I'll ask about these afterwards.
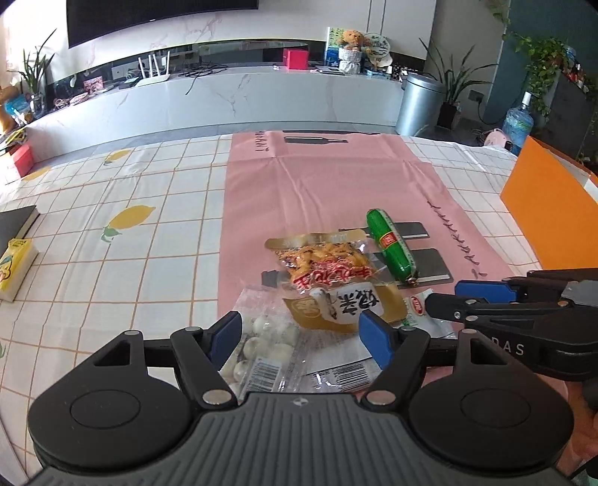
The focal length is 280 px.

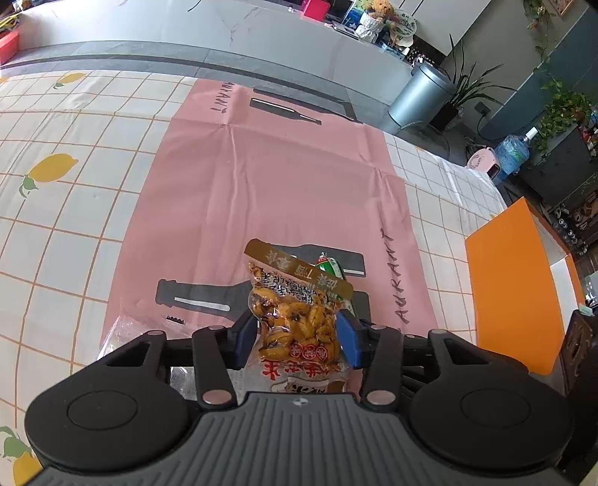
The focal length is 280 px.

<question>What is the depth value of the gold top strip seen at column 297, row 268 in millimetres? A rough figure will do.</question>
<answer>About 161 millimetres</answer>
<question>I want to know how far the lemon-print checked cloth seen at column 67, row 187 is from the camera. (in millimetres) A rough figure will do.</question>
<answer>About 176 millimetres</answer>
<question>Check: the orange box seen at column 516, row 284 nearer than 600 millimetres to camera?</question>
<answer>Yes</answer>
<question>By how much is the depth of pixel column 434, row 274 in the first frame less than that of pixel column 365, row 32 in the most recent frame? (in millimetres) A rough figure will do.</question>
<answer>945 millimetres</answer>
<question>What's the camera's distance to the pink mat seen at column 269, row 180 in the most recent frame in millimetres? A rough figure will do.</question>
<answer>About 264 millimetres</answer>
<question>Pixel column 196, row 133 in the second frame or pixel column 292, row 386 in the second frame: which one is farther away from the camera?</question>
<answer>Pixel column 196, row 133 in the second frame</answer>
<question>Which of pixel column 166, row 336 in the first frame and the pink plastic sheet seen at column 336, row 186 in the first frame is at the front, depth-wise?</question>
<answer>Pixel column 166, row 336 in the first frame</answer>
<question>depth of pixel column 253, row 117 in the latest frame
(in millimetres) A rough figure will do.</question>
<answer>About 300 millimetres</answer>
